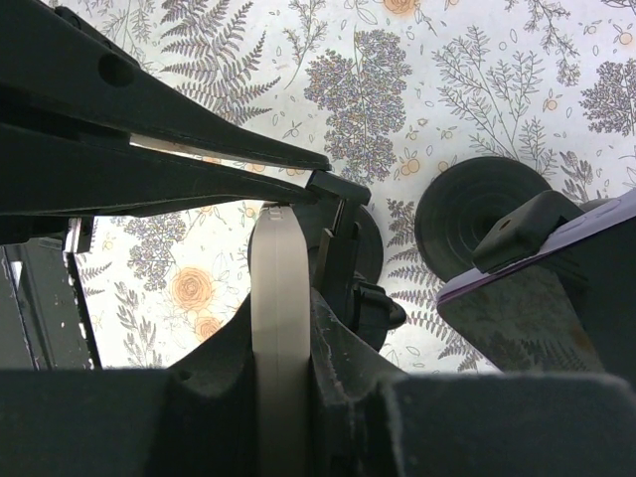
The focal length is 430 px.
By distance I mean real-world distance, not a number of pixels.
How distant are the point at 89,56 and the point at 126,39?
1.118 feet

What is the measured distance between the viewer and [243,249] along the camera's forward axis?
0.381m

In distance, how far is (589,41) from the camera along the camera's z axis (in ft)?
1.154

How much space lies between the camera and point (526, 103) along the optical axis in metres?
0.357

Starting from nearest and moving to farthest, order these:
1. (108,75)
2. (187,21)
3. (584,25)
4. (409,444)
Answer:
(409,444) → (108,75) → (584,25) → (187,21)

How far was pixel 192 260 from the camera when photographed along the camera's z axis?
0.386 metres

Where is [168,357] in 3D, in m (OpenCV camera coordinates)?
(-0.139, 0.111, 0.390)

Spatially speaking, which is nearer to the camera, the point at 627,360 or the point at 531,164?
the point at 627,360

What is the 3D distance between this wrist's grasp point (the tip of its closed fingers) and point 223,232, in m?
0.247

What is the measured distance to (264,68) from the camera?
375 millimetres

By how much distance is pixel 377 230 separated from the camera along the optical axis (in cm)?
36.6

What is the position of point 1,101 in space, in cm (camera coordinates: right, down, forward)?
(-7.1, -3.1, 9.1)

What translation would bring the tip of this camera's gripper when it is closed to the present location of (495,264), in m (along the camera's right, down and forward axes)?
(0.075, -0.010, 0.013)

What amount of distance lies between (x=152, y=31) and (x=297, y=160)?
319 mm

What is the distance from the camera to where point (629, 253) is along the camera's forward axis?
0.121 m

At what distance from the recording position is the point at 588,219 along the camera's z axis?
129 millimetres

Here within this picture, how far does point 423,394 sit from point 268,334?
0.186 feet

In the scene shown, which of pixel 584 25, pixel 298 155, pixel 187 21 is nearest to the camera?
pixel 298 155

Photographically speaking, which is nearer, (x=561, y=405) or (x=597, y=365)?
(x=561, y=405)

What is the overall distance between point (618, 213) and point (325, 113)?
0.282 m

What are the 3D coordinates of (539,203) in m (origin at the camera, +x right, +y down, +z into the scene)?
(0.074, -0.012, 0.149)

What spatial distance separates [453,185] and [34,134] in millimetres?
310

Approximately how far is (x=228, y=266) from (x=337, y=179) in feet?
0.824

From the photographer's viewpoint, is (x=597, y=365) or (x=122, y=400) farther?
(x=597, y=365)

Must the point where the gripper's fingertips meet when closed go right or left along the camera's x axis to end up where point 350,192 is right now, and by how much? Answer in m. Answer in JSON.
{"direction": "right", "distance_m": 0.021}

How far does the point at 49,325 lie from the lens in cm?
39.9

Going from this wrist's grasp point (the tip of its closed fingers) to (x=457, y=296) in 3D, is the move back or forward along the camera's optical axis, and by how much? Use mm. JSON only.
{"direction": "forward", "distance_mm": 48}
